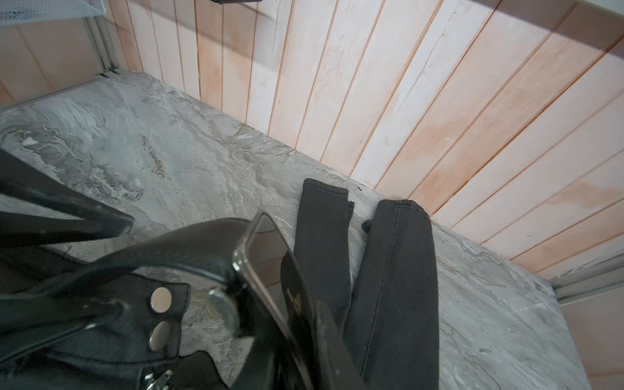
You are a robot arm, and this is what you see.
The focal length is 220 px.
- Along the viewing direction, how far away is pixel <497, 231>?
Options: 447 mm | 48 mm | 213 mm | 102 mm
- 447 mm
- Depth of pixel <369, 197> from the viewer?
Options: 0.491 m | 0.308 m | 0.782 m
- 0.491 m
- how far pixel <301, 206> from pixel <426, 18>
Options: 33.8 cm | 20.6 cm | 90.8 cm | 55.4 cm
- 33.8 cm
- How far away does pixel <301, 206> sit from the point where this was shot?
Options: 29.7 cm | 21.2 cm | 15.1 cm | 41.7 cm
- 41.7 cm
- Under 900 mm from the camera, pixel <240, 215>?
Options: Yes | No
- Yes
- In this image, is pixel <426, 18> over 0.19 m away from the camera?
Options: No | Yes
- Yes
